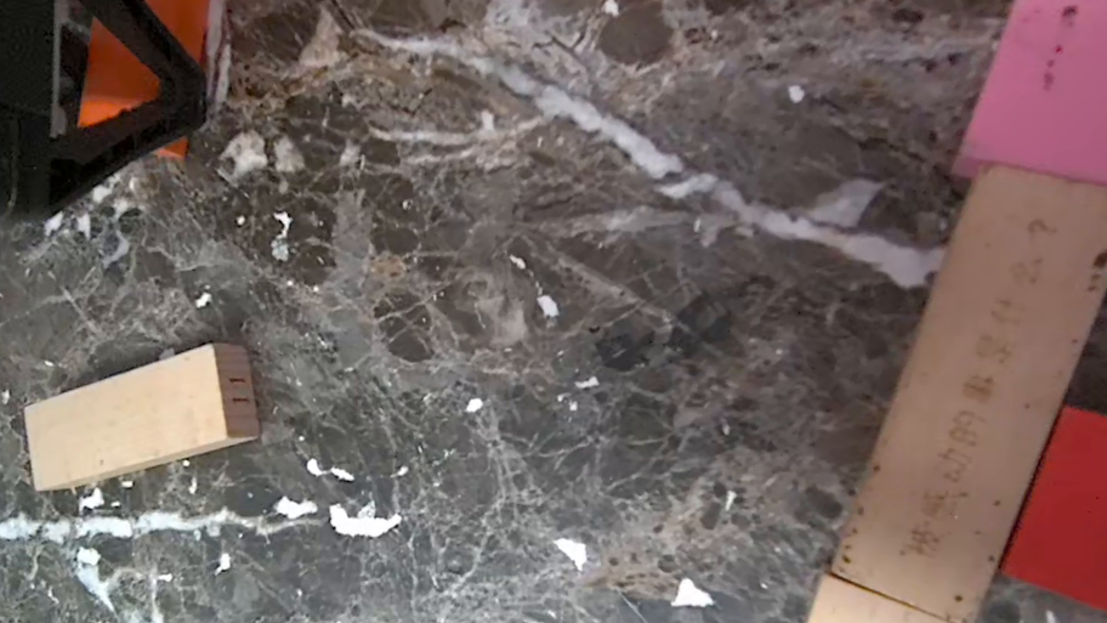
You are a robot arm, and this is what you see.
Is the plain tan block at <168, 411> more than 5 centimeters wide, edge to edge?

no

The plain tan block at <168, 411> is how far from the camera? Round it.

0.23 meters

